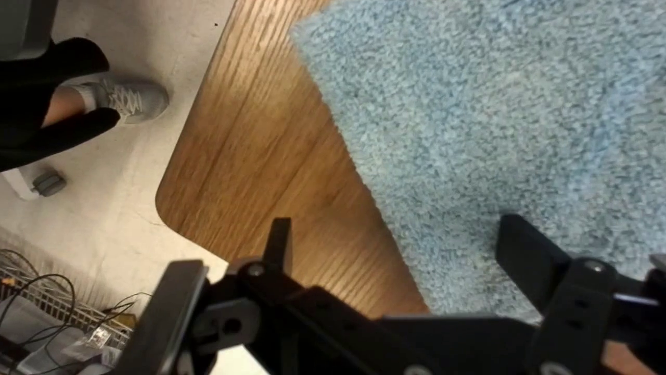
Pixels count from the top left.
### How far away from the viewer does the towel at (468, 130) sit?
A: 3.3 cm
B: 14.3 cm
C: 6.9 cm
B

### Depth estimate for the table at (245, 151), please.
A: 18.5 cm
B: 9.1 cm
C: 4.5 cm
A

### how far apart the point at (417, 138) and the table at (245, 151)
A: 5.7 cm
B: 8.4 cm
B

### Let me know the depth of the point at (98, 311).
A: 61.9 cm
B: 42.7 cm
C: 129.6 cm
D: 89.6 cm
C

### Distance between the towel at (468, 130) and the point at (136, 358) please
A: 23.0 cm
B: 6.8 cm
C: 12.5 cm
C

### How far does the camera sit from the point at (133, 145)?
A: 49.1 cm
B: 11.3 cm
C: 23.6 cm
D: 102.1 cm
D

### Estimate the camera's range to the point at (417, 138).
A: 4.1 cm
B: 7.7 cm
C: 2.2 cm
D: 14.5 cm
D

### In this picture, how far from the camera is the point at (136, 358)?
A: 2.6 cm
B: 4.5 cm
C: 7.6 cm
C

